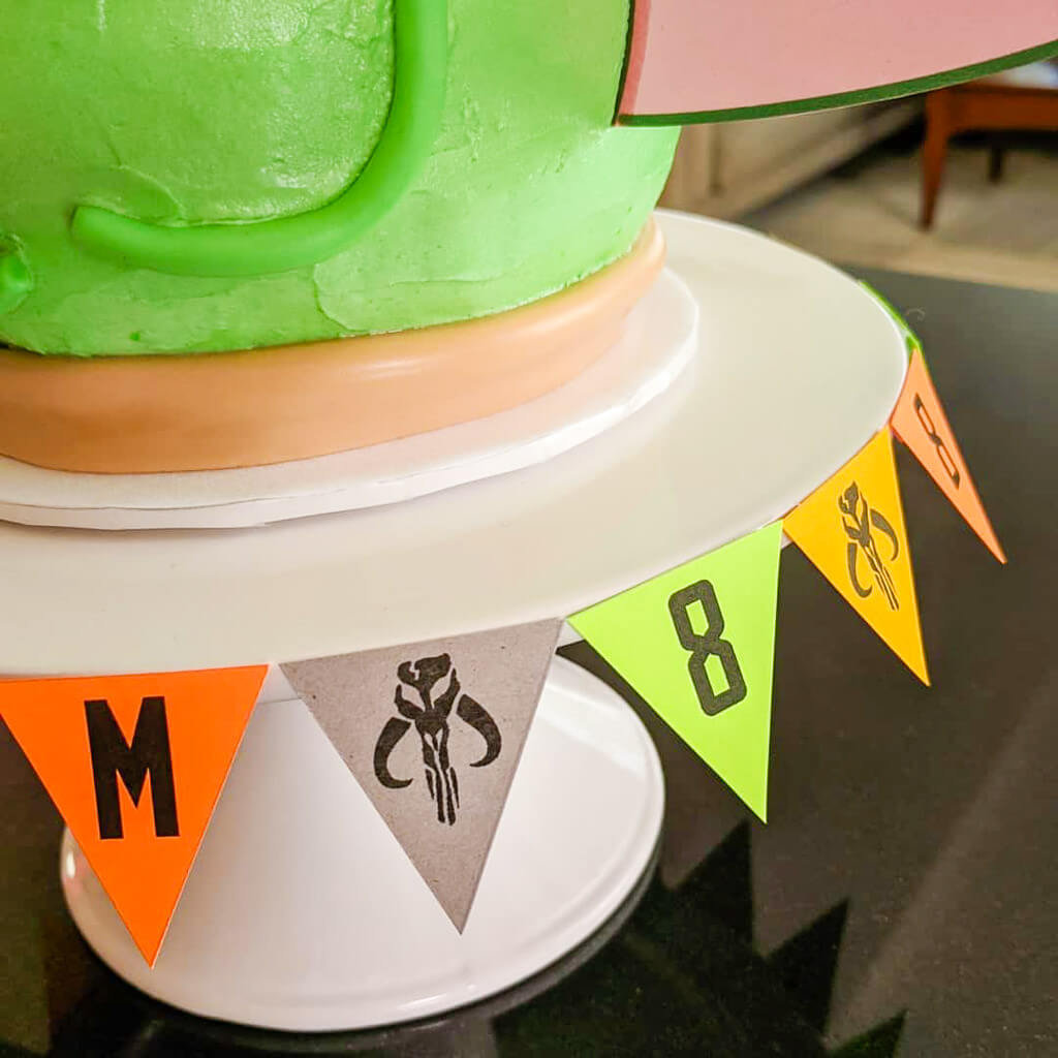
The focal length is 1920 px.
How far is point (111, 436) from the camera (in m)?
0.48
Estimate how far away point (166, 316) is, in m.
0.47
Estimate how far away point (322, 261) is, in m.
0.46
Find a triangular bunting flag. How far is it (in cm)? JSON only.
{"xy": [435, 739], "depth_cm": 45.0}
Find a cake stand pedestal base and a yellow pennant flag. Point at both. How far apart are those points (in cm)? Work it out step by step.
Cake stand pedestal base: at (366, 904), depth ≈ 54.9 cm
Yellow pennant flag: at (866, 546), depth ≈ 50.8 cm
Gap across the image ≈ 17.0 cm
Depth gap = 54.9 - 50.8 = 4.1 cm
Total distance = √(gap across the image² + depth gap²) = √(17.0² + 4.1²) = 17.5 cm
